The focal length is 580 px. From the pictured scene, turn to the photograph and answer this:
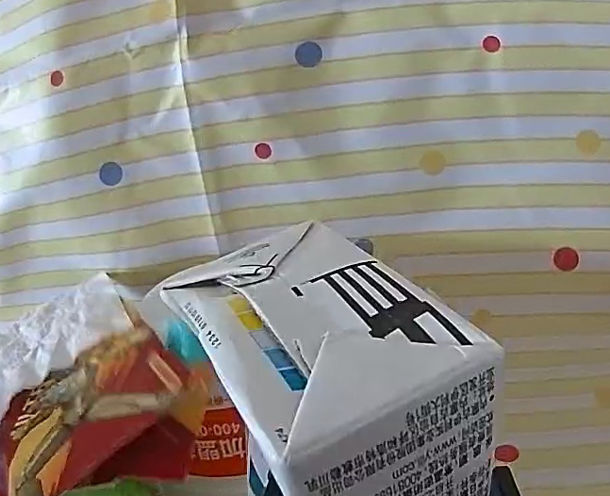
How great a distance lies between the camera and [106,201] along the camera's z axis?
0.358m

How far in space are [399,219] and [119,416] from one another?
0.674ft

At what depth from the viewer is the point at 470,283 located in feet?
1.131

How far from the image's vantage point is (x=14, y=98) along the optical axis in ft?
1.134

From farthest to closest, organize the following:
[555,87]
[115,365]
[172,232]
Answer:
1. [172,232]
2. [555,87]
3. [115,365]

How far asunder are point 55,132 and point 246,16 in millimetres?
139

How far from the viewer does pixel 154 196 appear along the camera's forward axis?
353mm

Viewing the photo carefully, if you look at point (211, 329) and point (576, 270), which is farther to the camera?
point (576, 270)

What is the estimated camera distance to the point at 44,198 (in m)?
0.362

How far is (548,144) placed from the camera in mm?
308

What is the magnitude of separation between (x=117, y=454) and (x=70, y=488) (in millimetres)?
22

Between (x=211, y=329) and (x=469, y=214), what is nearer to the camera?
(x=211, y=329)

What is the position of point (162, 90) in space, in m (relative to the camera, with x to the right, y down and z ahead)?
(-0.085, -0.095, 0.330)

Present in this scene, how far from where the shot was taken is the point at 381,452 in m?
0.082

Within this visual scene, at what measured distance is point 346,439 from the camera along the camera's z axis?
0.079 m

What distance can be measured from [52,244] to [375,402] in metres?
0.354

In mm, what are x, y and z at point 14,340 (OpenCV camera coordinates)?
(-161, 44, 289)

